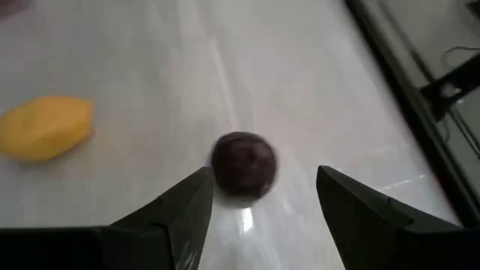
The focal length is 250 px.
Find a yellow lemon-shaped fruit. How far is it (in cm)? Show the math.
Position in the image: (46, 126)
Opposite edges: (46, 97), (46, 159)
Span in pixels = 159 - 97 = 62 px
Actual span ≈ 5.2 cm
Depth = focal length * actual span / span in pixels = 250 * 5.2 / 62 = 21.0 cm
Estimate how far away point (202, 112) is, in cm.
27.1
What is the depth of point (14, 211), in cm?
20.5
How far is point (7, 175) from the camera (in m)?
0.215
